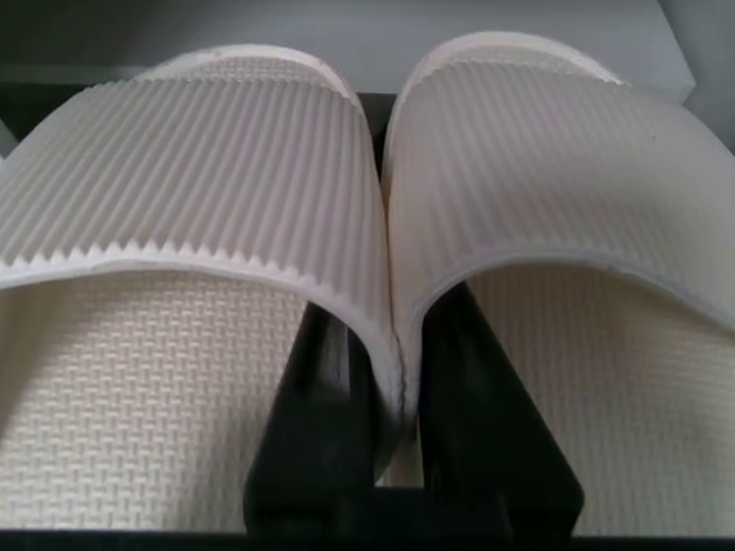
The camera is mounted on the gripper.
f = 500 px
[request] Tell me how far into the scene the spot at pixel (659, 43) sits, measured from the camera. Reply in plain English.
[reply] The spot at pixel (659, 43) is at a depth of 9.6 in.
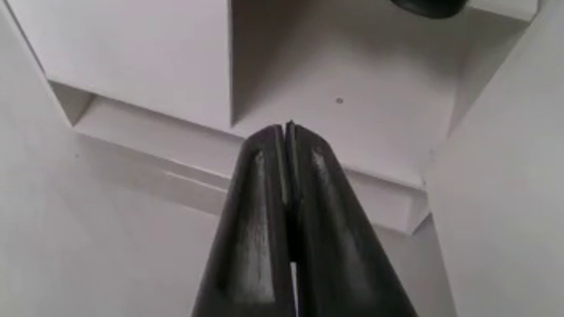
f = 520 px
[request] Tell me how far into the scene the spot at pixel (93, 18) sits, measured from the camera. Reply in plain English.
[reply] The spot at pixel (93, 18) is at a depth of 22.7 in.
